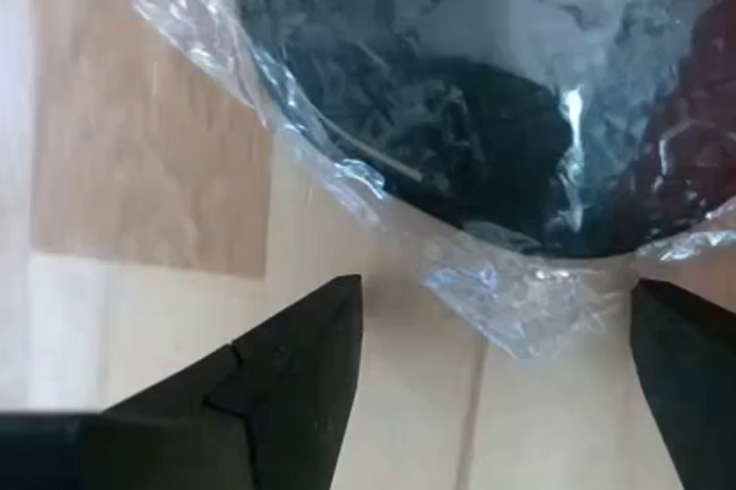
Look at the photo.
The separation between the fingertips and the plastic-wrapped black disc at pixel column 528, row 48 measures 46 mm.
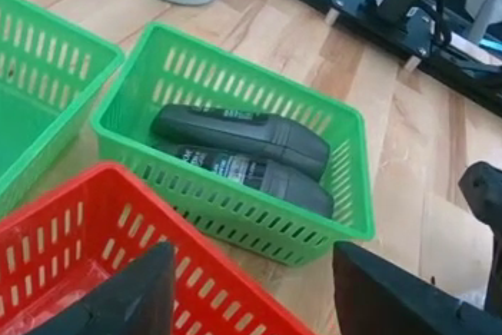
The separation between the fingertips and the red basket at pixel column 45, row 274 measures 133 mm.
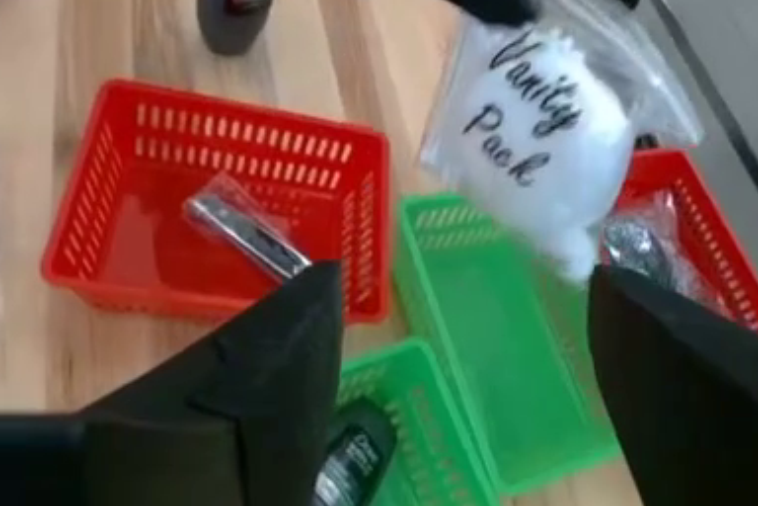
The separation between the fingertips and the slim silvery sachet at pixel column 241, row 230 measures 265 mm.
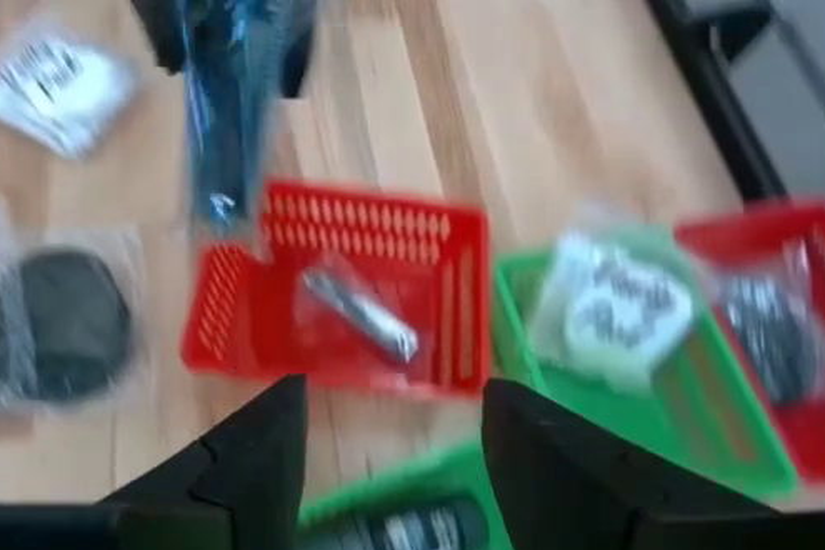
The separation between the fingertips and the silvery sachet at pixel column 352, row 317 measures 216 mm.
